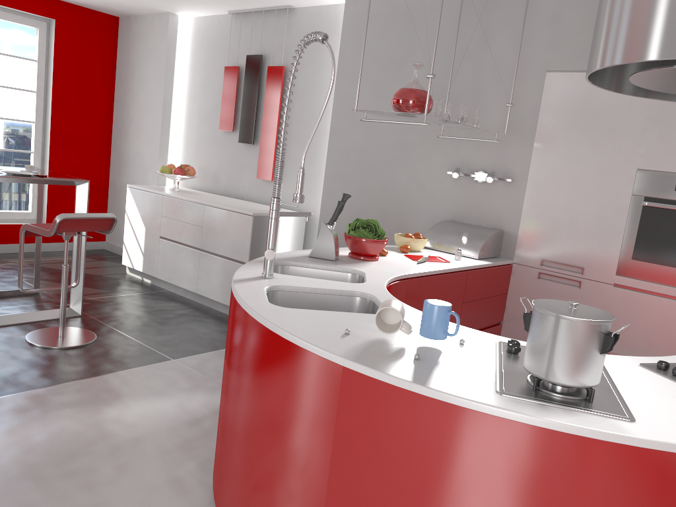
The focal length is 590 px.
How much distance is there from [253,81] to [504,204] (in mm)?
2748

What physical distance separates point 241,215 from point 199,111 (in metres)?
1.90

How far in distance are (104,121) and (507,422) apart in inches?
249

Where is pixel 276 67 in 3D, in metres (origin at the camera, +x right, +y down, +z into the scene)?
(-0.54, -1.64, 5.14)

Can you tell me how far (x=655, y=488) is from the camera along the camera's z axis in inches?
48.0

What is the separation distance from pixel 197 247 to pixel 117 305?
794 millimetres

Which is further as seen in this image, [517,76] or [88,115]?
[88,115]

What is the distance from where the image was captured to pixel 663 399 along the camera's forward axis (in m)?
1.46

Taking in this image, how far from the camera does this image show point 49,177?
156 inches

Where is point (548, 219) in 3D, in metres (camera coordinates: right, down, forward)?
(1.27, -0.20, 3.52)

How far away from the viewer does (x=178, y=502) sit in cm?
225

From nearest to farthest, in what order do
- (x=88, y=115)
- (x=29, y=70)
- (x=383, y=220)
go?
(x=383, y=220) → (x=29, y=70) → (x=88, y=115)

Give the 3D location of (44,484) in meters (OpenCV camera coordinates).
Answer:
(-1.13, 0.89, 2.25)

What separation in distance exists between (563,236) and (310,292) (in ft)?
6.34

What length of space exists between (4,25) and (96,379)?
4.28m

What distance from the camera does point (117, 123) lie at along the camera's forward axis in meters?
6.56

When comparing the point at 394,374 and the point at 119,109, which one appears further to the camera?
the point at 119,109

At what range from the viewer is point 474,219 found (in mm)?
3832

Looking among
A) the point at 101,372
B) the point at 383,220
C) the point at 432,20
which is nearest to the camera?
the point at 101,372

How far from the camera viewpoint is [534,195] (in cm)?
357

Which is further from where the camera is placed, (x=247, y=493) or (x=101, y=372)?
(x=101, y=372)

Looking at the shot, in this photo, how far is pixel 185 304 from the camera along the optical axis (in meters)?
4.98

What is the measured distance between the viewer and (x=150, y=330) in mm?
4191
